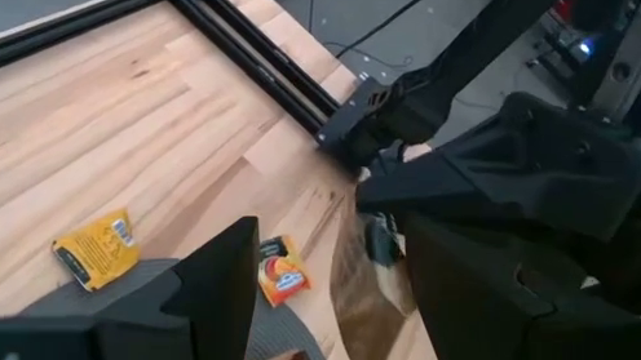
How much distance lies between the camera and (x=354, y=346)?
0.439ft

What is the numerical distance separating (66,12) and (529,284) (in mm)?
576

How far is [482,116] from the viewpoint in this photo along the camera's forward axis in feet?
9.272

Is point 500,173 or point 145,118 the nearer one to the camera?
point 500,173

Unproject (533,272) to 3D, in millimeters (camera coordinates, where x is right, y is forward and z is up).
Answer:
(37, 75, -16)

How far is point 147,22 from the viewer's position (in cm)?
56.1

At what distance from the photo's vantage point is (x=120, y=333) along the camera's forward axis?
40 millimetres

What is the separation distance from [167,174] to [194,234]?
0.077 metres

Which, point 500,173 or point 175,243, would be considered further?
point 175,243

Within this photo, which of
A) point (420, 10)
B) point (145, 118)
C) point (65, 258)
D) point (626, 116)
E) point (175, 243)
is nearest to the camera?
point (626, 116)

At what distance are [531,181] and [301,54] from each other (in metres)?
0.609

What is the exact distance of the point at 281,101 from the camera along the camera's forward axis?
61.9 cm

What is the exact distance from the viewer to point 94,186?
1.389 ft

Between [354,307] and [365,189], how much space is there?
0.038m

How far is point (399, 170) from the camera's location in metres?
0.148

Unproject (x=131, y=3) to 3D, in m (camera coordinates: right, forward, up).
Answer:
(-0.259, 0.547, 0.242)

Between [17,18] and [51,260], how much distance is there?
1.419 metres

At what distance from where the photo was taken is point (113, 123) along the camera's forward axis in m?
0.467

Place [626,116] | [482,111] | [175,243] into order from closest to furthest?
[626,116] < [175,243] < [482,111]

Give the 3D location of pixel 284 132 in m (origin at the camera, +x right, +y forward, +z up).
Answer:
(-0.052, 0.601, 0.069)

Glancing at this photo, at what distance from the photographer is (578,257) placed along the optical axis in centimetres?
15.0

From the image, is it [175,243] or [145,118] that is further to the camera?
[145,118]

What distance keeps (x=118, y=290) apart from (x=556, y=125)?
1.266 ft
